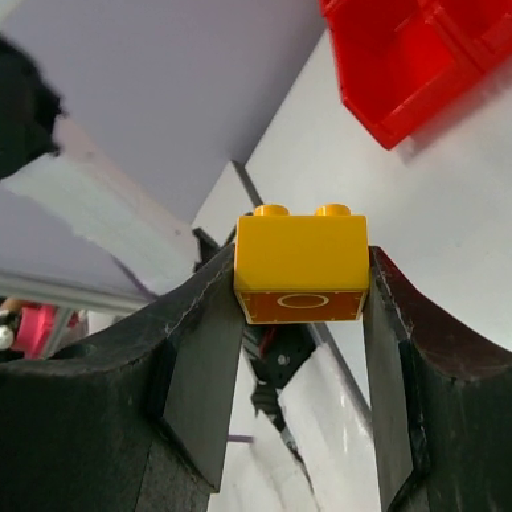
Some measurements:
1. camera to the yellow lego at pixel (300, 266) distance pls
It's about 0.127 m away.
2. The yellow lego at pixel (300, 266) width?
0.033 m or so.
